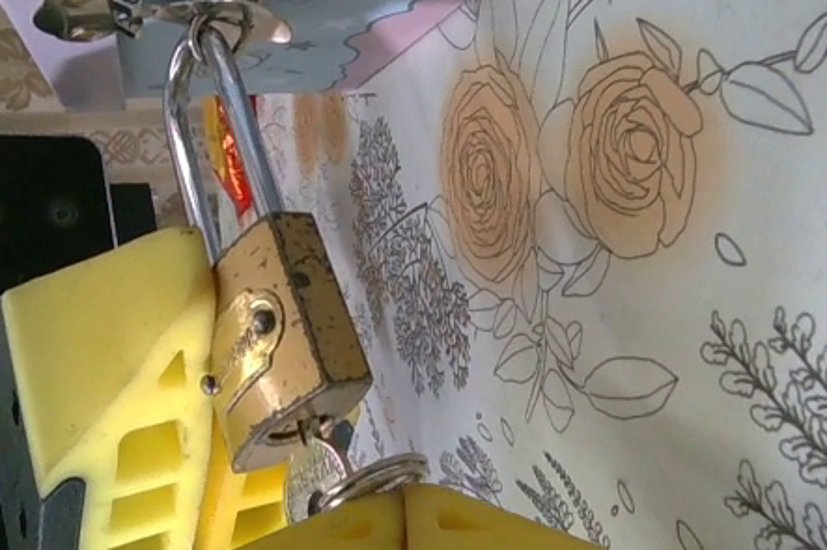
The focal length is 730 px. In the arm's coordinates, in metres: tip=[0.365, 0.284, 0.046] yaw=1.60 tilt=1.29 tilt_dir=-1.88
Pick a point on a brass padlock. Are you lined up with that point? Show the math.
Brass padlock: pixel (280, 338)
Going straight down, the gripper lands at: (610, 485)
Offset right in the image ~ -0.005 m
Offset up in the image ~ 0.023 m
Image right, in the arm's axes = (cos(yaw), sin(yaw)) = (cos(1.60), sin(1.60)) = (-0.029, 1.000)
Image up, in the arm's axes = (-sin(yaw), cos(yaw)) = (-1.000, -0.029)
Move = offset right * image right + offset up * image up = -0.005 * (-0.029, 1.000) + 0.023 * (-1.000, -0.029) = (-0.023, -0.006) m
Goal = tip + move = (0.365, 0.284) + (-0.023, -0.006) = (0.342, 0.278) m
Distance to move = sqrt((-0.023)**2 + (-0.006)**2) = 0.024 m
Lined up (within 0.02 m)? 0.024 >= 0.02, so no
